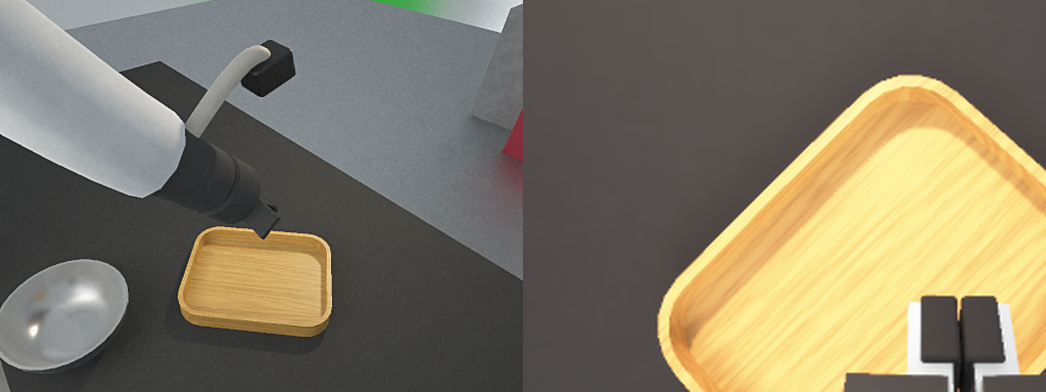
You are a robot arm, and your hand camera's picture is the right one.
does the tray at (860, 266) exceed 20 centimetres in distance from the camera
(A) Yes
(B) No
A

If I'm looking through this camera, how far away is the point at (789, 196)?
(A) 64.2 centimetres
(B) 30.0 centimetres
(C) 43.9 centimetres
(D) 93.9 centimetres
B

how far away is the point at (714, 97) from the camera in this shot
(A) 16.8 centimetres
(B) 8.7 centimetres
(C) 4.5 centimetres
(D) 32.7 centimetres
D

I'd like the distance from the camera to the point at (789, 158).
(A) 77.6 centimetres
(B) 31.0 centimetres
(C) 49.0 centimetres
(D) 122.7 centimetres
B

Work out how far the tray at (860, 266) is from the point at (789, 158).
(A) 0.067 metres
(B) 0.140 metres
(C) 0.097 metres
A

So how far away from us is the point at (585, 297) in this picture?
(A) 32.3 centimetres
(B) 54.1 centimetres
A

